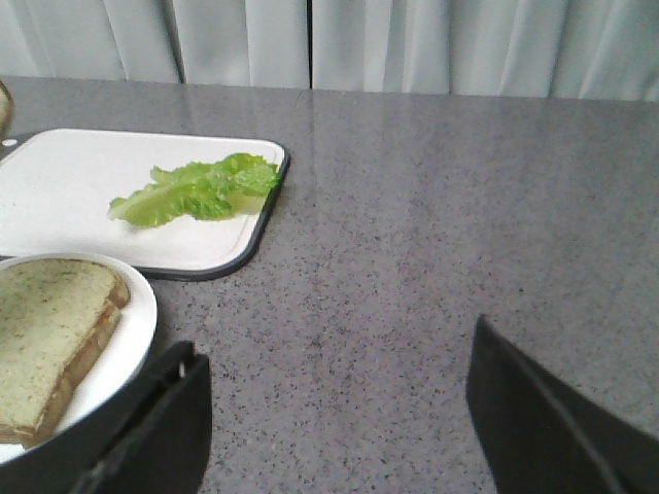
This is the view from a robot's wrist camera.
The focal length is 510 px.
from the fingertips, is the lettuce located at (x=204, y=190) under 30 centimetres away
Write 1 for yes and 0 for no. 0
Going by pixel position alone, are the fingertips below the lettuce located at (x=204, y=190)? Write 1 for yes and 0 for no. 1.
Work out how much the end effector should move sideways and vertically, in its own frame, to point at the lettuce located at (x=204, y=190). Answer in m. You'd move 0.119 metres to the left and 0.056 metres down.
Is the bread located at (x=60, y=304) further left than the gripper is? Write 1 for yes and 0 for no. 1
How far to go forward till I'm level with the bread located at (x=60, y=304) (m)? 0.215 metres or so.
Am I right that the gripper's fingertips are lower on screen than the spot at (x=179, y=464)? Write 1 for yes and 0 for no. 0.
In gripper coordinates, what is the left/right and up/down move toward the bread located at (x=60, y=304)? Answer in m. To line the gripper up with the bread located at (x=60, y=304) in its own frame, it should move 0.189 metres to the left and 0.098 metres down.
